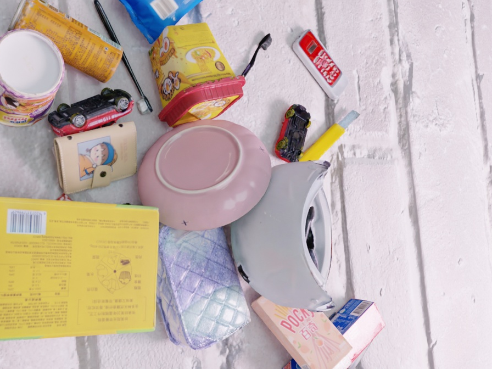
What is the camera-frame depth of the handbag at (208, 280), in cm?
74.1
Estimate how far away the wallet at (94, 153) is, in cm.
69.1
